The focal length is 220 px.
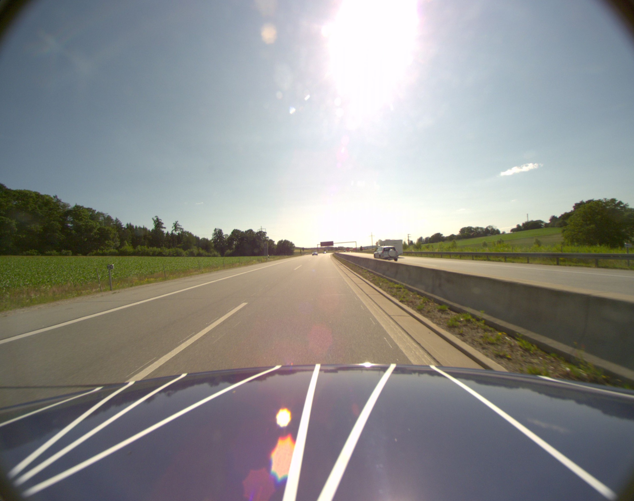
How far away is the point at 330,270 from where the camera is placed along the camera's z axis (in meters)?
17.9

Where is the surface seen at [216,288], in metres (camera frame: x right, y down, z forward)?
(-4.81, 1.70, 10.57)

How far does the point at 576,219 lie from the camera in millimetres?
75255

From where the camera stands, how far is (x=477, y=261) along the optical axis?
67.1 ft

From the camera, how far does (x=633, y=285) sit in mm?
7645

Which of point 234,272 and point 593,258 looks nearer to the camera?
point 593,258

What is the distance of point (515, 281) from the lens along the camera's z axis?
362 inches

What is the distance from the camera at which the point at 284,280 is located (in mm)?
12695

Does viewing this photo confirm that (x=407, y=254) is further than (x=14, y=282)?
No

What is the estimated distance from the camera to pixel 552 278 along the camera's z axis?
31.7 ft

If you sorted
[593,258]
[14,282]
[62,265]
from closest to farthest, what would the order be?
[593,258], [14,282], [62,265]

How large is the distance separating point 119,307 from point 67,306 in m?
2.09

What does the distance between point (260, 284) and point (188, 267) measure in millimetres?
39376

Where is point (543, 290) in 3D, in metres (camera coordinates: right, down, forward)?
(7.29, 1.20, 7.22)

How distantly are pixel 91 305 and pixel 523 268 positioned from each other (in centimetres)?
2152

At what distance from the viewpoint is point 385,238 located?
35.7 m

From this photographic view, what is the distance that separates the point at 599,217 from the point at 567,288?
10015 centimetres

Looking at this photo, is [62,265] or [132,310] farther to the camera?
[62,265]

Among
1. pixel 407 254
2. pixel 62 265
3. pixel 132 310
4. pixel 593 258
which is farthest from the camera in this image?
pixel 62 265

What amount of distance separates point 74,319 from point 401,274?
10.2m

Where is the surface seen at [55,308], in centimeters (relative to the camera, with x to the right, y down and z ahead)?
(-880, 185, 744)

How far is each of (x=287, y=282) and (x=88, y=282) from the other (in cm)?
2656

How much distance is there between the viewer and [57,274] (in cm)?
3103
